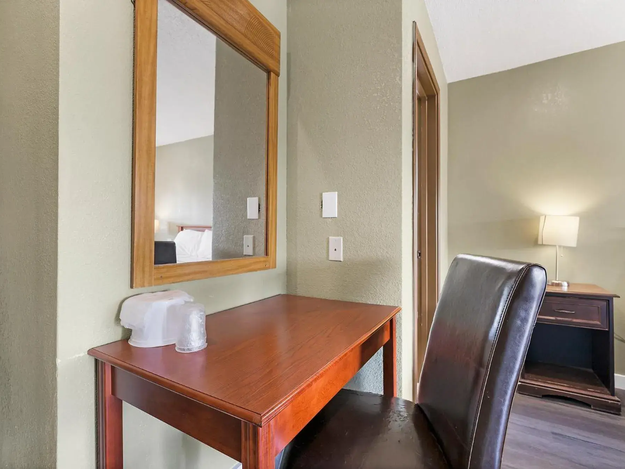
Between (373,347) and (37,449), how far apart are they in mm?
1025

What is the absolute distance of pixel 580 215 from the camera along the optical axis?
8.15ft

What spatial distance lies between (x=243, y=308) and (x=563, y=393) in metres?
2.22

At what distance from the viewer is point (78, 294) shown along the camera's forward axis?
0.83 meters

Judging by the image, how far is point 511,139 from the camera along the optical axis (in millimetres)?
2696

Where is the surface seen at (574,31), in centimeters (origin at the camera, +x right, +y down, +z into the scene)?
(176, -137, 224)

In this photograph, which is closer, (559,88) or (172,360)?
(172,360)

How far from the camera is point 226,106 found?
1.34 metres

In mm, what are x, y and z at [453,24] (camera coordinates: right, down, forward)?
(908, -1358, 2130)

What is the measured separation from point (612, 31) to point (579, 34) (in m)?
0.21

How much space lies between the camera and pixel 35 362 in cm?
83

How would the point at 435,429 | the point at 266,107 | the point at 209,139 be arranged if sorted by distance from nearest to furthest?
the point at 435,429, the point at 209,139, the point at 266,107

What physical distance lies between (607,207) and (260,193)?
2527 millimetres

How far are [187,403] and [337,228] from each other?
99 centimetres

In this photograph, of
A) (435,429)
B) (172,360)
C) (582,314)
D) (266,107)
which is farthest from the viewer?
(582,314)

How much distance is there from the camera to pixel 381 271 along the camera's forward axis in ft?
4.65

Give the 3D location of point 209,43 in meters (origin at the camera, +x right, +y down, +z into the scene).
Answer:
(-0.39, -0.73, 1.21)

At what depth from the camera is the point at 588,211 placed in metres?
2.46

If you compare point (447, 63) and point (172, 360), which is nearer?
point (172, 360)

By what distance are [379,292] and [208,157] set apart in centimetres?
91

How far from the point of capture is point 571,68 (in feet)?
8.28

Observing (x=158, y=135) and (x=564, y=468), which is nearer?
(x=158, y=135)

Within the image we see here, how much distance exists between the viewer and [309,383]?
2.29 ft
